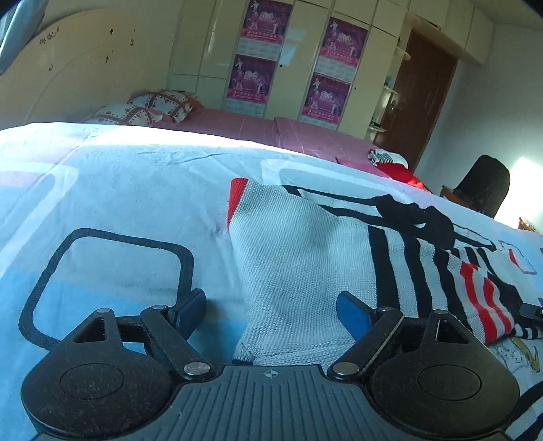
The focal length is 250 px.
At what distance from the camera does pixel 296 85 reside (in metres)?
2.09

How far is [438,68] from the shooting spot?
2216mm

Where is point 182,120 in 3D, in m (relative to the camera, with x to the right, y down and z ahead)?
(-0.525, -0.687, 1.332)

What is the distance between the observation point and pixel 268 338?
116 mm

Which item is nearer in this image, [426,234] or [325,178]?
[426,234]

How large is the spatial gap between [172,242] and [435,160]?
12.129 feet

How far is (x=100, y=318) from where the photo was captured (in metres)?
0.07

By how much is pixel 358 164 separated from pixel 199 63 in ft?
5.81

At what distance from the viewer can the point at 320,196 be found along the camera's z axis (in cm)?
26.9

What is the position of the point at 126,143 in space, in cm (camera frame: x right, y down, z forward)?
(-18.5, -11.9, 27.4)

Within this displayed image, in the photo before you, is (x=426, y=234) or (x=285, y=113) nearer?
(x=426, y=234)

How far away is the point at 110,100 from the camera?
1.05m

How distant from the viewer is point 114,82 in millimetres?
1028

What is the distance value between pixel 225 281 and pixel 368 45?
2.67 meters

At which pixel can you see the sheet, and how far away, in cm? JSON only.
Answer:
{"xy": [118, 189], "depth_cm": 20.4}

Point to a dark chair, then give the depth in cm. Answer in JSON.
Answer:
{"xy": [485, 185], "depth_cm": 190.4}

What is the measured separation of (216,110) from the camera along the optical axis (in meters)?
1.69

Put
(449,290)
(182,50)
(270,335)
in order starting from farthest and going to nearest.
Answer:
1. (182,50)
2. (449,290)
3. (270,335)

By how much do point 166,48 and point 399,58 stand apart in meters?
2.47
